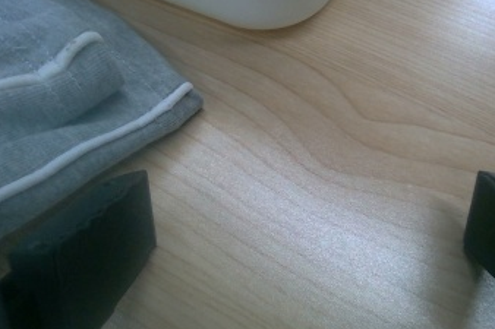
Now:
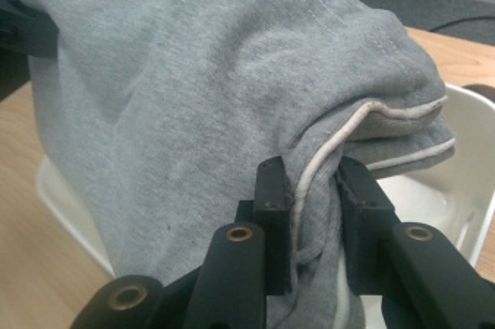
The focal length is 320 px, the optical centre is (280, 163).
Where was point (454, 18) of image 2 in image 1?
out of view
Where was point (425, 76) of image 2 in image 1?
moved
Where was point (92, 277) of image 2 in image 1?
out of view
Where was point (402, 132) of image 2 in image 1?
moved
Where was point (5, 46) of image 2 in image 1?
moved
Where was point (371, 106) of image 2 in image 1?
moved
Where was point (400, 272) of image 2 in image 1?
on the gripper
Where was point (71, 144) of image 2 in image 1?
out of view
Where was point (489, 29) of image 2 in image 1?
out of view
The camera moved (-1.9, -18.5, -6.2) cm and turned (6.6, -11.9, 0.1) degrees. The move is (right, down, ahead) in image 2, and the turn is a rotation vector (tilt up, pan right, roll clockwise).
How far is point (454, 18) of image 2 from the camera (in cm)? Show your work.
Match in image 1: out of view, so can't triangulate
Estimated depth ≈ 131.7 cm
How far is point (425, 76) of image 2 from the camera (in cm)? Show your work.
Match in image 1: it moved, so can't triangulate
Estimated depth ≈ 9.5 cm
